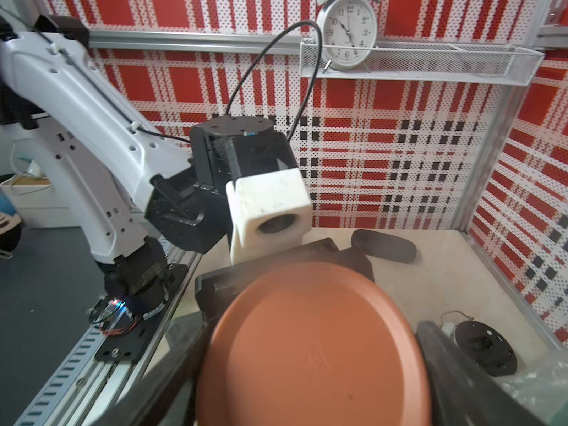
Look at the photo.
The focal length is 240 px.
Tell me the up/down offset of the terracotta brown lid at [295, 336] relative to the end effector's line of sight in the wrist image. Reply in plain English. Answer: The vertical component of the terracotta brown lid at [295, 336]'s offset from the gripper axis, in the wrist image, is 16 mm up.
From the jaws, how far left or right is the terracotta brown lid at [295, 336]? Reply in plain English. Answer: I need to move sideways to line up with the terracotta brown lid at [295, 336], and the move is 6 mm to the left.
